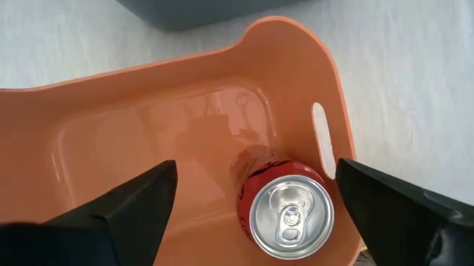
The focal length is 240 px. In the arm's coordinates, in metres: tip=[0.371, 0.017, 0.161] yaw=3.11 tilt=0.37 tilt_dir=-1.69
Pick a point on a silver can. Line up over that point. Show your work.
Silver can: at (292, 209)
Spot straight below the gripper: (241, 151)
Error right in the picture: about 0.027 m
Error up in the picture: about -0.030 m
Picture right, in the arm's axes = (cos(yaw), sin(yaw)) = (cos(3.11), sin(3.11)) = (-1.000, 0.032)
Picture up, in the arm's axes = (-sin(yaw), cos(yaw)) = (-0.032, -1.000)
Move = error right * picture right + error up * picture up = 0.027 * (-1.000, 0.032) + (-0.030) * (-0.032, -1.000) = (-0.026, 0.031) m
Target = tip + move = (0.371, 0.017) + (-0.026, 0.031) = (0.345, 0.048) m
Distance to move = sqrt((-0.026)^2 + 0.031^2) = 0.040 m
Lined up to begin with (within 0.02 m)? 0.040 >= 0.02, so no
